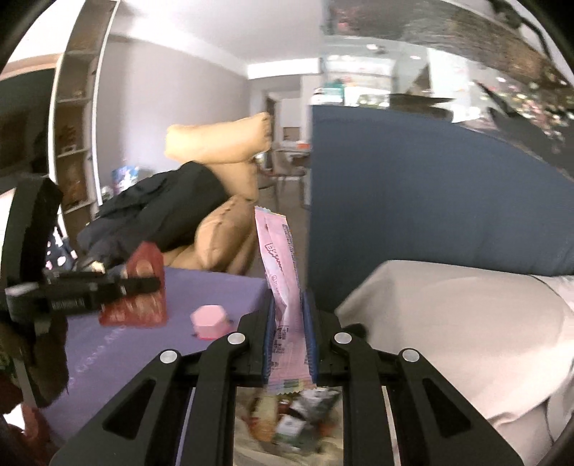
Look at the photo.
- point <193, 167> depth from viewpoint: 35.7 inches.
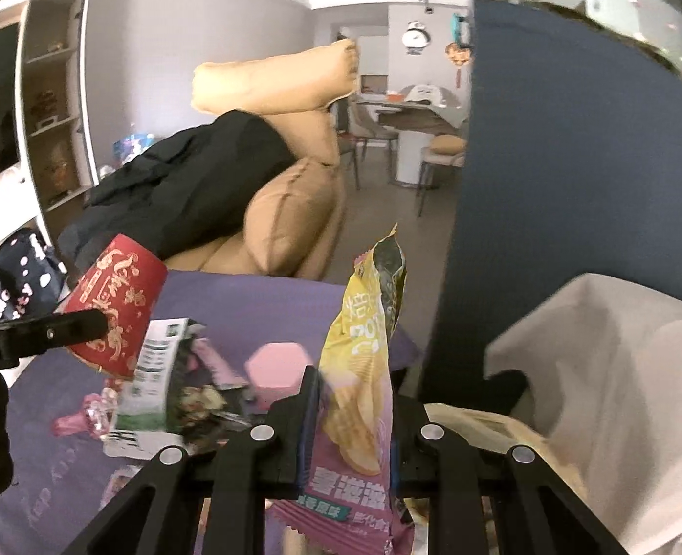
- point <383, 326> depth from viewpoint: 3.8 inches.
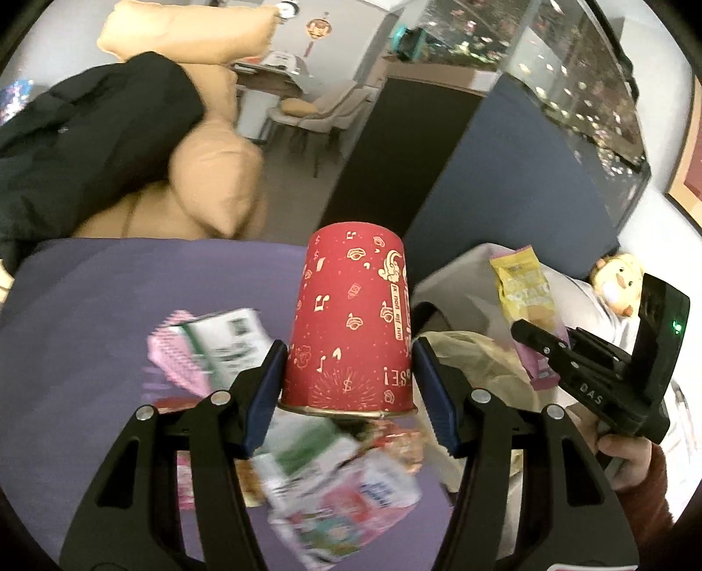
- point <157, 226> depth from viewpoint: 14.4 inches.
